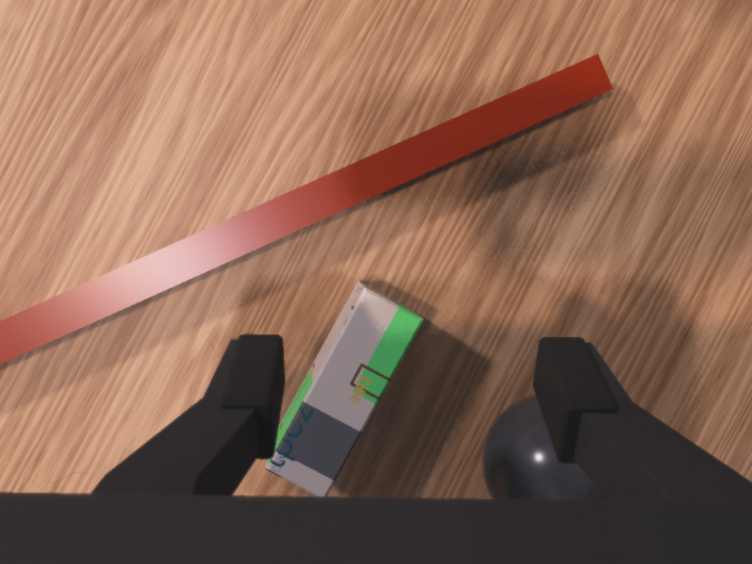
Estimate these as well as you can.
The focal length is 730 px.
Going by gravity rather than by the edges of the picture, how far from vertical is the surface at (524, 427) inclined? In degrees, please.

26

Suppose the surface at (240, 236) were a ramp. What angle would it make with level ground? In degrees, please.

0

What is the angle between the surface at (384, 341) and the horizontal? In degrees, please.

0

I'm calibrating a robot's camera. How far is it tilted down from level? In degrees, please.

83

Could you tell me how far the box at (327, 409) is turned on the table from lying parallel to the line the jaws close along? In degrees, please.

62

